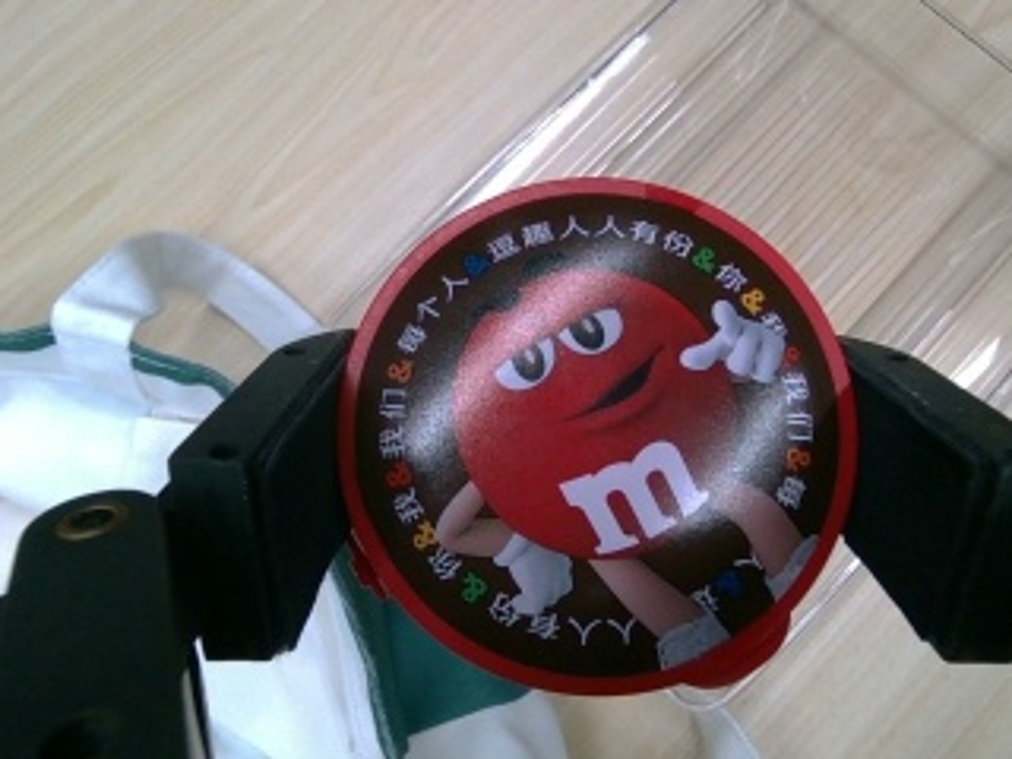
At what distance from the camera does the round red candy tin near (x=599, y=428) appear (cm)? No need to be exact. Just the number. 9
Tell me how wide the round red candy tin near (x=599, y=428) is. Answer in cm. No need to be exact. Just the number. 7
